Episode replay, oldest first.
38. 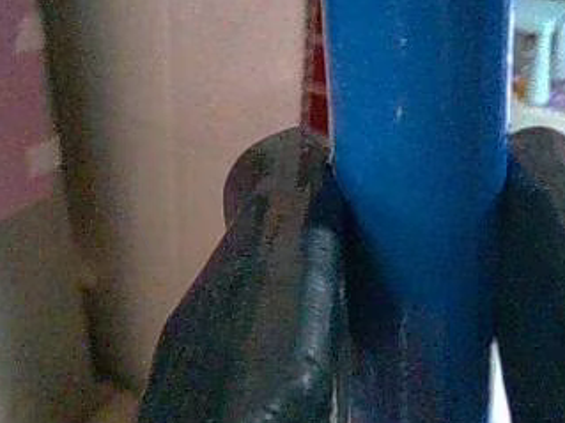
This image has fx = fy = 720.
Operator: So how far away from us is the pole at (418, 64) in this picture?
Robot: 7 cm
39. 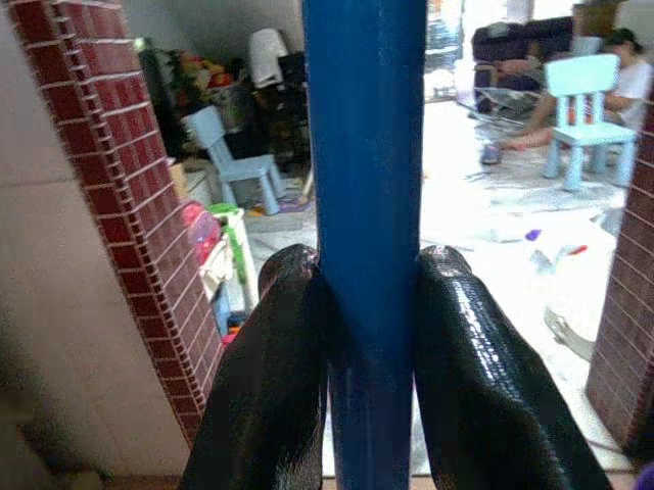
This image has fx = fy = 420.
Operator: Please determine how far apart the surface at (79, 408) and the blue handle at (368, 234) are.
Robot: 105 cm
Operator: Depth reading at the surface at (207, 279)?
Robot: 104 cm
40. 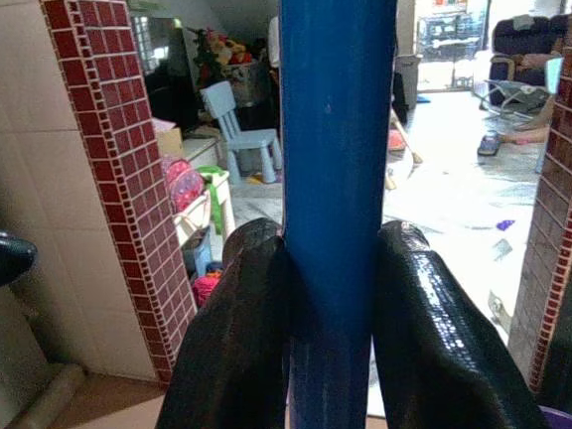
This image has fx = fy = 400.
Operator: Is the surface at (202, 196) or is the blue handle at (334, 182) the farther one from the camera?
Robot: the surface at (202, 196)
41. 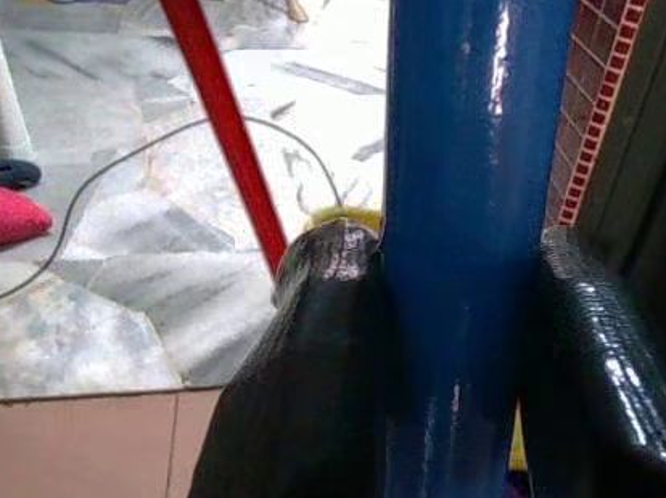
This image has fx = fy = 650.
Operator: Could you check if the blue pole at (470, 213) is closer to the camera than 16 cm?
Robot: yep
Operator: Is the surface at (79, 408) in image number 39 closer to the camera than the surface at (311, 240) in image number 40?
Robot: nope
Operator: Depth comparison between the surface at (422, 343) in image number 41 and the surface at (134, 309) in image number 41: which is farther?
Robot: the surface at (134, 309) in image number 41
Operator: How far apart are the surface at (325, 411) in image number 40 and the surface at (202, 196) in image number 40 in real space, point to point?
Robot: 126 cm
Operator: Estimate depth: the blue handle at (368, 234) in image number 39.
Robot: 7 cm
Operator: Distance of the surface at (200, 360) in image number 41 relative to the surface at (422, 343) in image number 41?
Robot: 102 cm
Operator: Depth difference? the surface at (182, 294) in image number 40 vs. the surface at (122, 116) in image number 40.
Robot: 25 cm
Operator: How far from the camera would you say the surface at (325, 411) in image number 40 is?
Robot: 10 cm
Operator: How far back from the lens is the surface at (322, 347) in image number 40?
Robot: 9 cm
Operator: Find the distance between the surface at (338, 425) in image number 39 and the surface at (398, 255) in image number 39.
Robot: 5 cm
